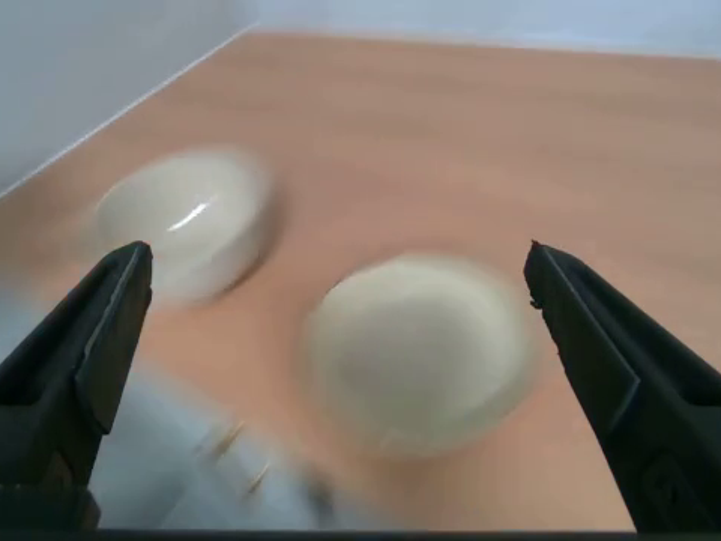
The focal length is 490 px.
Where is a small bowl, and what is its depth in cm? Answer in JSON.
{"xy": [416, 337], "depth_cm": 34.8}
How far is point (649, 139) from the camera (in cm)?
48.8
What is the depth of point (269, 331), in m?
0.37
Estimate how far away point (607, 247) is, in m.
0.39
